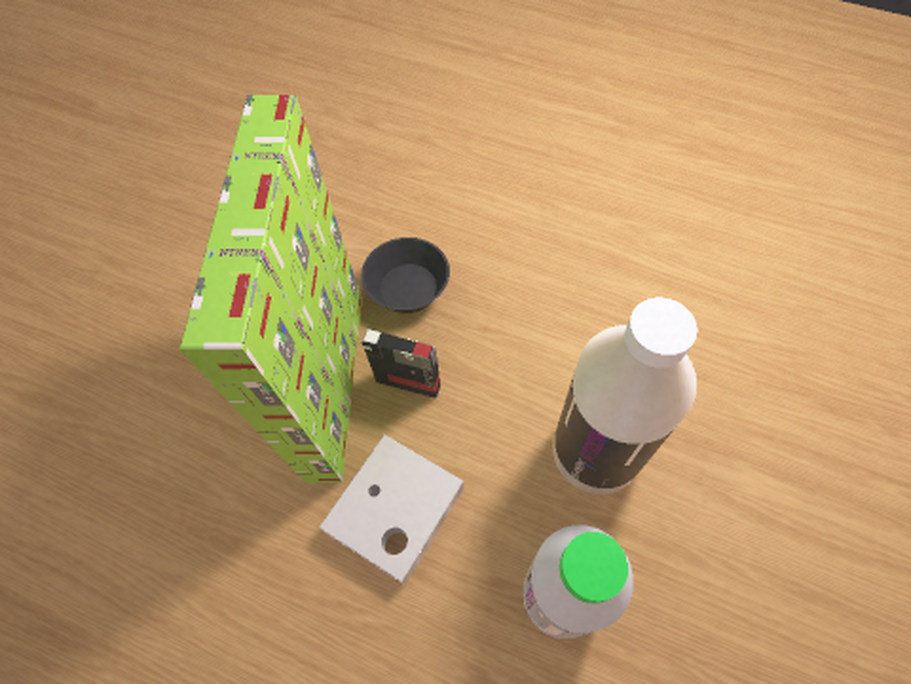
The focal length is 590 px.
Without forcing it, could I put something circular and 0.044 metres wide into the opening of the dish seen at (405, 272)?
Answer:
Yes.
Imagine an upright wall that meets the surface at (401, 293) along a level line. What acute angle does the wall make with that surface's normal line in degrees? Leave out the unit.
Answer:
0
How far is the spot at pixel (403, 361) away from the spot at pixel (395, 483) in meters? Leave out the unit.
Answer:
0.081
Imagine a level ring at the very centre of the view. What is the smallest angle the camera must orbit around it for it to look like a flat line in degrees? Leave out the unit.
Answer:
61
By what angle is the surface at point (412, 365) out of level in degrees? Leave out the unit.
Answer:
89
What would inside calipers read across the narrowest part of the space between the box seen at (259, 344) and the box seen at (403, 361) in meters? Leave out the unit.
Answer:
0.018
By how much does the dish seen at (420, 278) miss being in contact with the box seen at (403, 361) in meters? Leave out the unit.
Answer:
0.041
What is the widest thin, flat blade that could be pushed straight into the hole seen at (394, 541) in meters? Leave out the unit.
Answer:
0.017
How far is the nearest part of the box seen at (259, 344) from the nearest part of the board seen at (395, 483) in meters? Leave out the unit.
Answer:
0.010
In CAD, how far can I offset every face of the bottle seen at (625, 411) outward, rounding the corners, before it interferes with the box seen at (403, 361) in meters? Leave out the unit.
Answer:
0.091
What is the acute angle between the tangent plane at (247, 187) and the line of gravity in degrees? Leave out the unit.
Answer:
90
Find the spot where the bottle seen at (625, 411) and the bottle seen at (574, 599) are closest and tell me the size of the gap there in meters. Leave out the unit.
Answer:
0.042
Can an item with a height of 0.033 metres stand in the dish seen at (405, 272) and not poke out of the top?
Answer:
No.
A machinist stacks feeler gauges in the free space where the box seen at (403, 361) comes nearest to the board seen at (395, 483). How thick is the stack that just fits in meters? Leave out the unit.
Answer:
0.042
